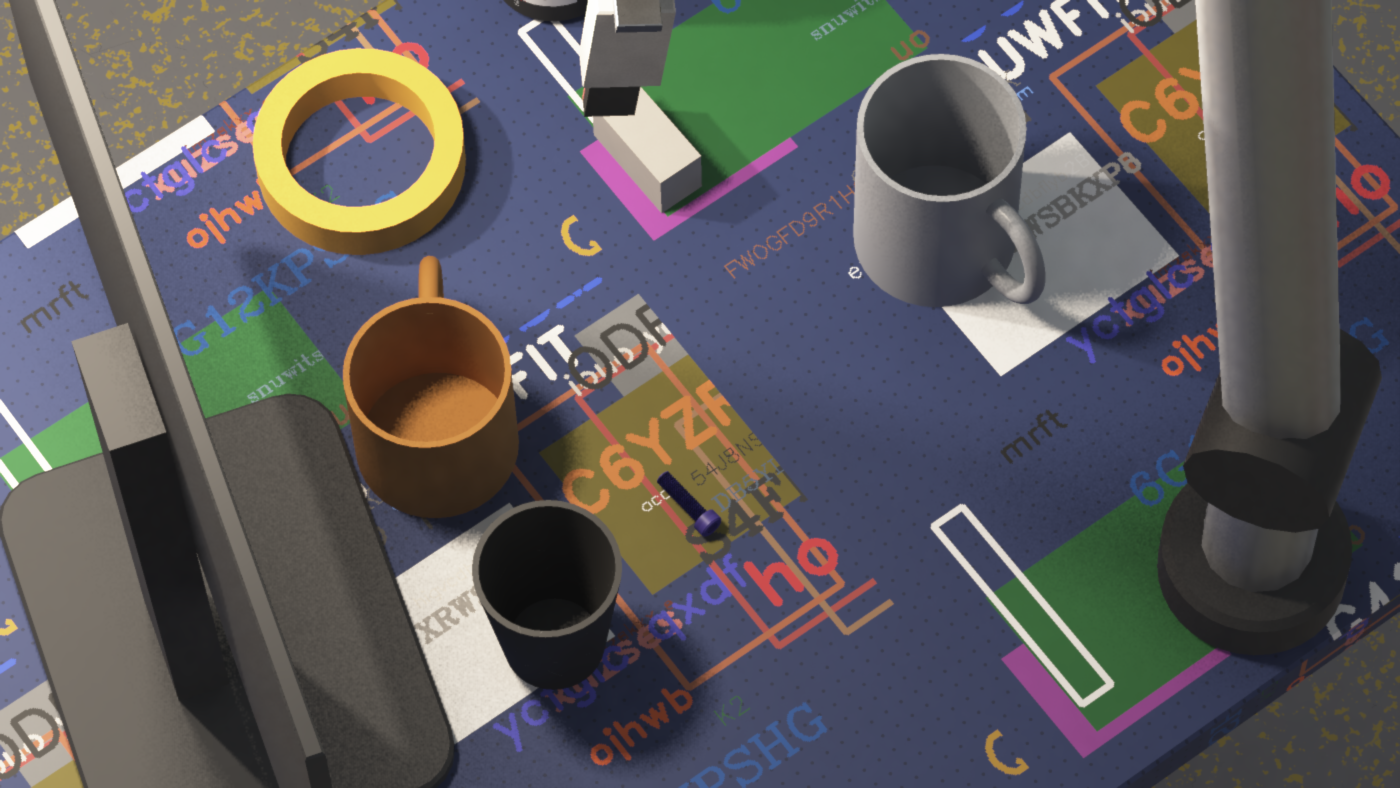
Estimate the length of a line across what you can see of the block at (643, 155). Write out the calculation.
Physical span ≈ 3.4 cm
Edges: (625, 171), (675, 127)
Span in the image = √((675 − 625)² + (171 − 127)²) = 67 px
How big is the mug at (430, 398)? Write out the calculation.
Physical span ≈ 10.8 cm
Edges: (414, 298), (450, 516)
Span in the image = √((450 − 414)² + (516 − 298)²) = 221 px
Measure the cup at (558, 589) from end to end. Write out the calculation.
Physical span ≈ 6.8 cm
Edges: (489, 621), (621, 561)
Span in the image = √((621 − 489)² + (621 − 561)²) = 145 px
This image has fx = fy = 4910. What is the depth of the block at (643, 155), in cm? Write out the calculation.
Distance = focal length × physical span ÷ span in the image = 4910 × 3.4 ÷ 67 = 249.2 cm
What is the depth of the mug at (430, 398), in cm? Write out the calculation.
Distance = focal length × physical span ÷ span in the image = 4910 × 10.8 ÷ 221 = 239.9 cm
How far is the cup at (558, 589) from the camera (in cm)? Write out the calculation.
Distance = focal length × physical span ÷ span in the image = 4910 × 6.8 ÷ 145 = 230.3 cm
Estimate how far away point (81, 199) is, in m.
2.182
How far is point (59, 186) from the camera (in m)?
3.126
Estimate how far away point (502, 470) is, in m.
2.345
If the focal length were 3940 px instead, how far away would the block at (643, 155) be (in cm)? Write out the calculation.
Distance = focal length × physical span ÷ span in the image = 3940 × 3.4 ÷ 67 = 199.9 cm
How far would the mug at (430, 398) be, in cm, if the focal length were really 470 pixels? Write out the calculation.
Distance = focal length × physical span ÷ span in the image = 470 × 10.8 ÷ 221 = 23.0 cm
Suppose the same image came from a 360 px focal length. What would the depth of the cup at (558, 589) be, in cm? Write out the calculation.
Distance = focal length × physical span ÷ span in the image = 360 × 6.8 ÷ 145 = 16.9 cm
